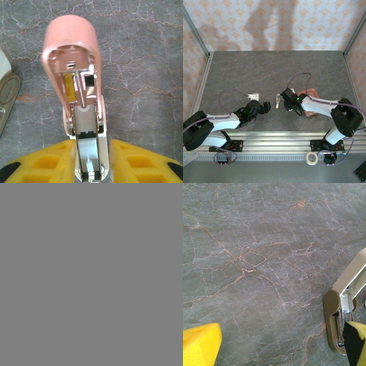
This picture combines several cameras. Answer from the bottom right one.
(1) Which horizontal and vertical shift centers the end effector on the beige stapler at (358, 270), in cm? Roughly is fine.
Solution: 7 right; 1 up
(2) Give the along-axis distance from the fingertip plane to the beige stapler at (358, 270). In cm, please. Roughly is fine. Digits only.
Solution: 6
